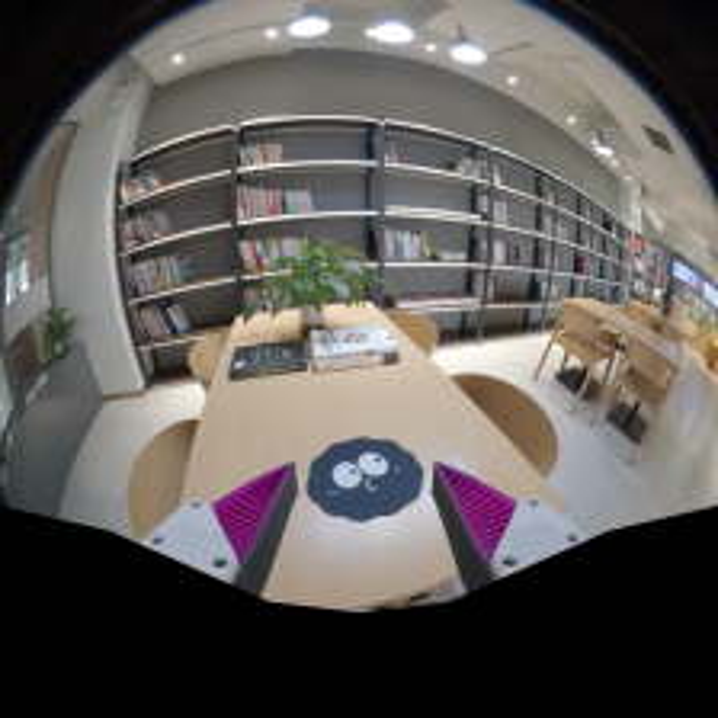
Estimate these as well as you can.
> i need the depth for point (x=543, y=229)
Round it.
~2.6 m
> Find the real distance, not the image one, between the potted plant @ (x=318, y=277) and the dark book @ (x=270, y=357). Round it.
~0.3 m
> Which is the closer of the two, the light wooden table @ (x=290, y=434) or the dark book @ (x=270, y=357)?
The light wooden table
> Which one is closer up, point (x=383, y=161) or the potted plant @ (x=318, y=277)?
The potted plant @ (x=318, y=277)
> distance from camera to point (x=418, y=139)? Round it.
~2.0 m
